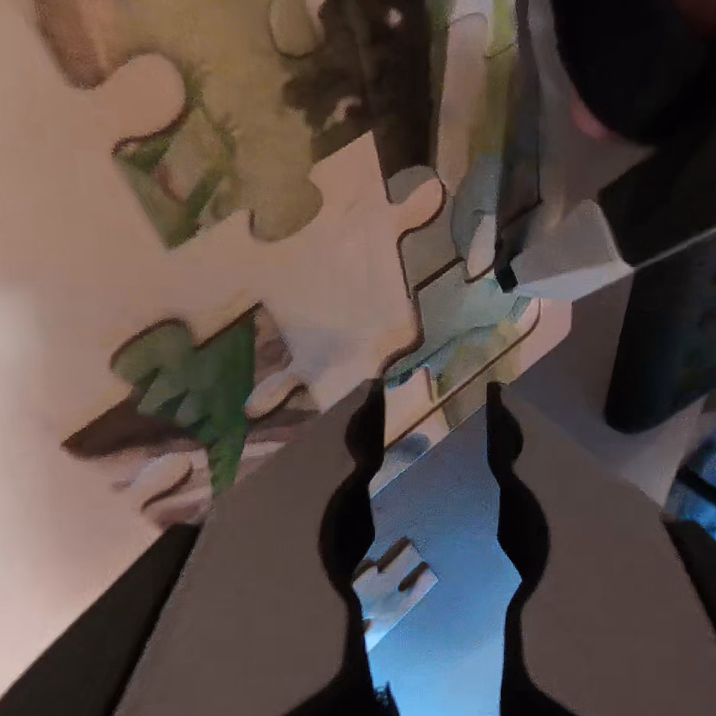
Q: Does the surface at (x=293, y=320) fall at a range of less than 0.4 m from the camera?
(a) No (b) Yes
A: b
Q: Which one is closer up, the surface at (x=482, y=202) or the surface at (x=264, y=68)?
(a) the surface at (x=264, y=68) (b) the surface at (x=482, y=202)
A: a
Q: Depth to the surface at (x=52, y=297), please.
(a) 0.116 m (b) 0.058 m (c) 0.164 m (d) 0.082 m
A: a
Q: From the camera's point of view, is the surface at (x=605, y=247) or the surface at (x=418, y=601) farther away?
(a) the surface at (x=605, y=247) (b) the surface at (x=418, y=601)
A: b
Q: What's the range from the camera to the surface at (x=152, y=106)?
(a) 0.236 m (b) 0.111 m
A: b
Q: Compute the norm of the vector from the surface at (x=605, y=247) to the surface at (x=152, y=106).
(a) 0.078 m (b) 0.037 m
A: a
